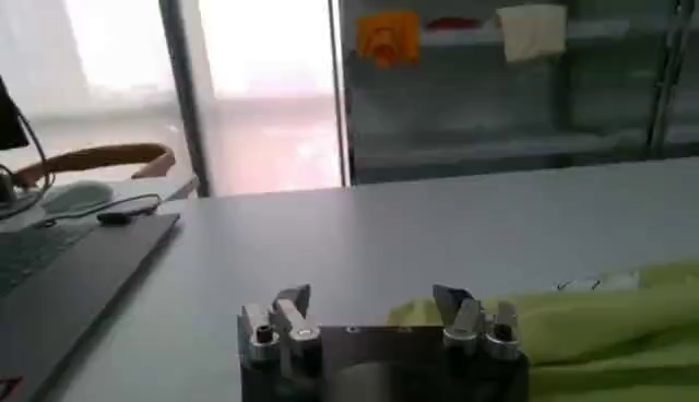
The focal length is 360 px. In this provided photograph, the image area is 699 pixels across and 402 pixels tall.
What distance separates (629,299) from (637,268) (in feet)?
0.25

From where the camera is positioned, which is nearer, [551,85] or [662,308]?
[662,308]

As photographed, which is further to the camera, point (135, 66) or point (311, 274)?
point (135, 66)

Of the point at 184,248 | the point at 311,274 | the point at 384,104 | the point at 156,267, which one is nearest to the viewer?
the point at 311,274

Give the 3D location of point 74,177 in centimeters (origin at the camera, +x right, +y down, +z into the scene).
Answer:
(-123.5, -12.5, 159.9)

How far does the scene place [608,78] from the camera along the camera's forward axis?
1.47m

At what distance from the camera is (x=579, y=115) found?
1.50 meters

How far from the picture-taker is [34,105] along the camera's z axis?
5.354 ft

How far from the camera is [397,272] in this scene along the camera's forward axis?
34.0 centimetres

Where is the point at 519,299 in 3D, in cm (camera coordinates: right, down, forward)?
(13.2, 7.4, 28.0)

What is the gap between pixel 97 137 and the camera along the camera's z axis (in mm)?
1694

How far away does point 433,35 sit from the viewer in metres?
1.08

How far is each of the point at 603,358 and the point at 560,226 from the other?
226 millimetres

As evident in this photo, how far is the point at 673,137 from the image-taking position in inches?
49.49

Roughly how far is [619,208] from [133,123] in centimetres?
187.8

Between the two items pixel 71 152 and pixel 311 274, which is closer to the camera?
pixel 311 274

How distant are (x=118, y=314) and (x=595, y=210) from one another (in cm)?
53.8

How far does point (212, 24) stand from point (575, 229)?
164.9cm

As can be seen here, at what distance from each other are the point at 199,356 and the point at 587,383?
0.24m

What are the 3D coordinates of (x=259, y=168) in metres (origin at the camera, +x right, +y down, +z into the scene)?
(-0.445, -0.179, 1.759)

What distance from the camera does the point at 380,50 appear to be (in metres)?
1.06

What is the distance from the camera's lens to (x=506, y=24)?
1.07m

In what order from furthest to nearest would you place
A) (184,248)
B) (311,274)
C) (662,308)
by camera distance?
(184,248), (311,274), (662,308)
